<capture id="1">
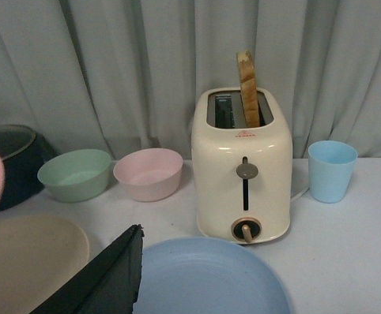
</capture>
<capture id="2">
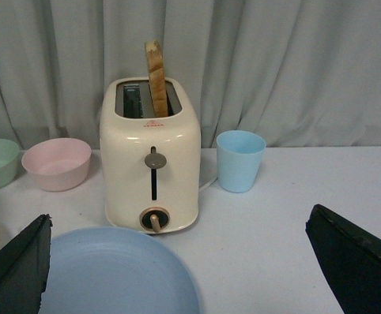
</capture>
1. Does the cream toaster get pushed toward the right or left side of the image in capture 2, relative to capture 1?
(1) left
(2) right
(1) left
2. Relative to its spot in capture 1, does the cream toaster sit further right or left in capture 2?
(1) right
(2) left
(2) left
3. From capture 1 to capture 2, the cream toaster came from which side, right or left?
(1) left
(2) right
(2) right
